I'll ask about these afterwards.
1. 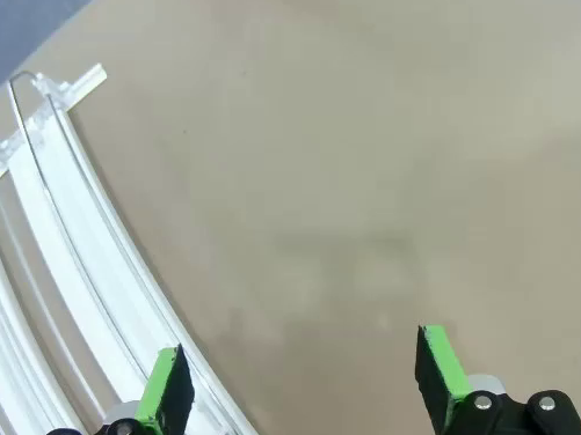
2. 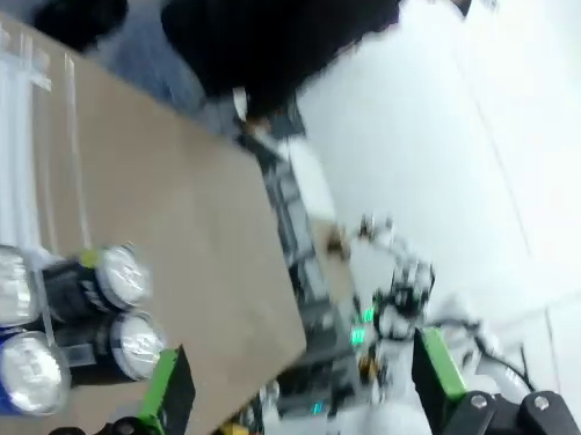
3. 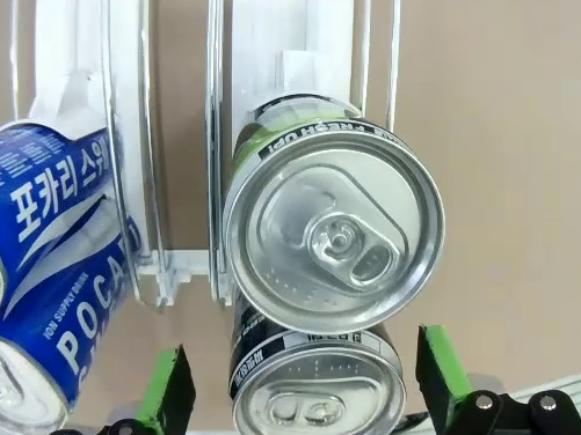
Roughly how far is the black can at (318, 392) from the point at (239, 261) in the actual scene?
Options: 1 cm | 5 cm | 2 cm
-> 5 cm
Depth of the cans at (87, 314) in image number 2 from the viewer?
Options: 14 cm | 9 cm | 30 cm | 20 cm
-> 30 cm
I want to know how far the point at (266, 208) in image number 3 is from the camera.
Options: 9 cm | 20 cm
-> 9 cm
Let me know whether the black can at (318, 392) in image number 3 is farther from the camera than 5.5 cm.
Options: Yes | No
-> Yes
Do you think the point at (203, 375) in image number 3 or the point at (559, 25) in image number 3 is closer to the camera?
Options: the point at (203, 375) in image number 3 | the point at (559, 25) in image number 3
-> the point at (559, 25) in image number 3
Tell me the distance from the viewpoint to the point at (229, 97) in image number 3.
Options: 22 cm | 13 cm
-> 22 cm
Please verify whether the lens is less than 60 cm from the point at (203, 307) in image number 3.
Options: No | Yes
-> Yes
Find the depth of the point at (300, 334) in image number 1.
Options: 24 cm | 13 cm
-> 24 cm
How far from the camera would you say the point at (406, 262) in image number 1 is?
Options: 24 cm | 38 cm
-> 24 cm
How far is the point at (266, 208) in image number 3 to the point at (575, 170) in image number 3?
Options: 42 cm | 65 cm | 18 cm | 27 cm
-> 27 cm
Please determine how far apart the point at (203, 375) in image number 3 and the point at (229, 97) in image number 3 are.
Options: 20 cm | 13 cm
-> 20 cm
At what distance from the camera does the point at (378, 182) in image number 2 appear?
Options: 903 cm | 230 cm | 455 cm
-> 455 cm
